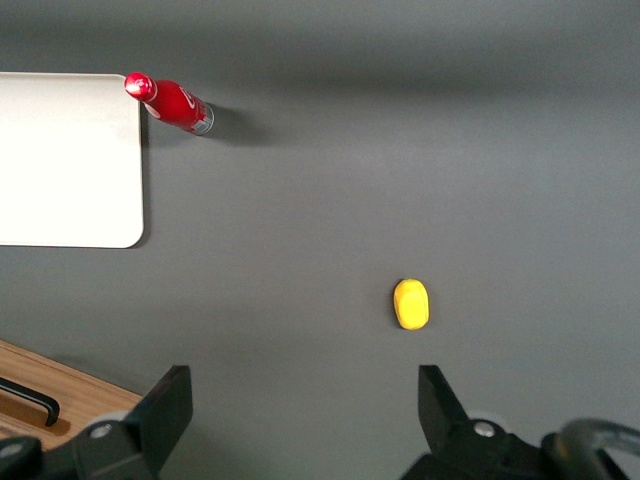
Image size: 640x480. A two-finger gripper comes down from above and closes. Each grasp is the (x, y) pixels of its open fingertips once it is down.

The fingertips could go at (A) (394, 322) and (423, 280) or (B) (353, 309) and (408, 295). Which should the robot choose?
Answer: A

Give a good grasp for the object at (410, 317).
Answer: [[387, 302], [430, 299]]

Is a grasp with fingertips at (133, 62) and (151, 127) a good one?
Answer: Yes

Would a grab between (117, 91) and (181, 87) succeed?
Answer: Yes

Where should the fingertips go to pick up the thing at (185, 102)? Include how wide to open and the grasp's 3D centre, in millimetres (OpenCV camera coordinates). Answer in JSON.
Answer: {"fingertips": [[138, 116], [167, 73]], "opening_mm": 61, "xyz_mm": [-199, -168, 443]}

